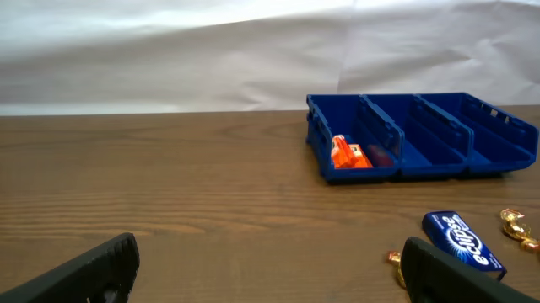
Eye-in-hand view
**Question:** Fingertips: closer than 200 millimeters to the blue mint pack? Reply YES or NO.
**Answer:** NO.

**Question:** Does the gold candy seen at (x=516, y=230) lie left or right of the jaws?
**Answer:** Right.

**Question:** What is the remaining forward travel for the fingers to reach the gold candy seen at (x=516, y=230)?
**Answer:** Approx. 183 millimeters.

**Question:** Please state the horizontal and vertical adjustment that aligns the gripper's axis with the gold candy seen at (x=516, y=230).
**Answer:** Right: 276 millimeters, down: 143 millimeters.

